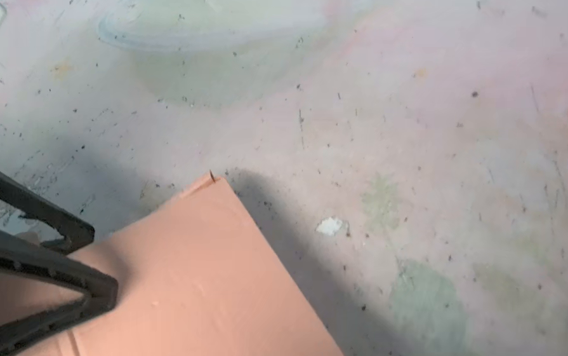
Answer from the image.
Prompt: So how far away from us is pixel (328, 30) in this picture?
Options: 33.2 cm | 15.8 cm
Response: 33.2 cm

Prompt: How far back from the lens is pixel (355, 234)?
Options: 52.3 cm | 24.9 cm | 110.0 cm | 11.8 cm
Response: 24.9 cm

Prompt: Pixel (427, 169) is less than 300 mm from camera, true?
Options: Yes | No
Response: Yes

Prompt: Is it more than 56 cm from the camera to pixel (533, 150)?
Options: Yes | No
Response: No

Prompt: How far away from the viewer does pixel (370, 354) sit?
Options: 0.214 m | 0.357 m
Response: 0.214 m

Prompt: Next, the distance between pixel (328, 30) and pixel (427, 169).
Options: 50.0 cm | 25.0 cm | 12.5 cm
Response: 12.5 cm

